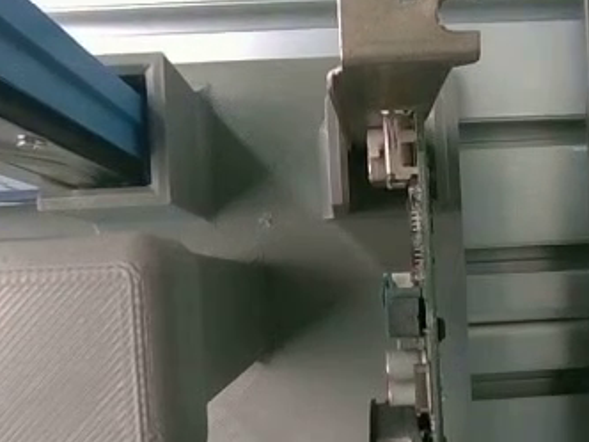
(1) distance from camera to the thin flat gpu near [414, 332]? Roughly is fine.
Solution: 0.14 metres
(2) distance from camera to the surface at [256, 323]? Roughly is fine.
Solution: 0.20 metres
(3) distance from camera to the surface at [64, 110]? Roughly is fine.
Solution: 0.14 metres
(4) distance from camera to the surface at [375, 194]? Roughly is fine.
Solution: 0.20 metres
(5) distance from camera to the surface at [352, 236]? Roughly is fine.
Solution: 0.22 metres
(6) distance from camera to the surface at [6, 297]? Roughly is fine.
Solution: 0.08 metres
